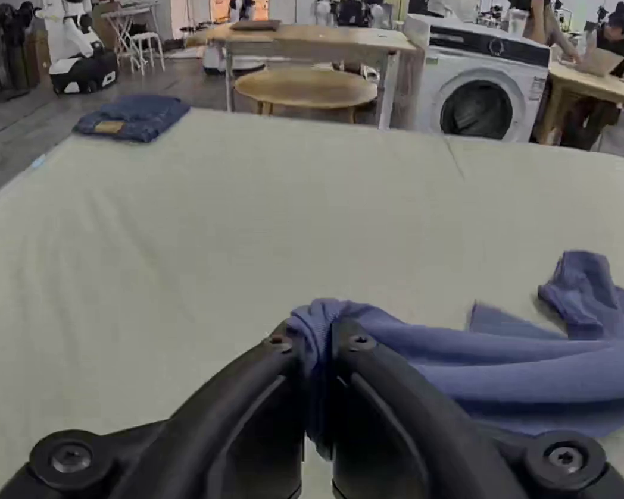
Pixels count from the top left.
Need depth of the spot at pixel (333, 33) from the camera. In feet, please. Answer: 4.3
How far does the spot at pixel (156, 132) lie from the point of view of this shot (feet)? Answer: 2.4
What depth does the camera see the spot at pixel (110, 5) at (feet)? Answer: 10.6
How much distance separates the camera from the spot at pixel (133, 287) (feet)? Answer: 1.3
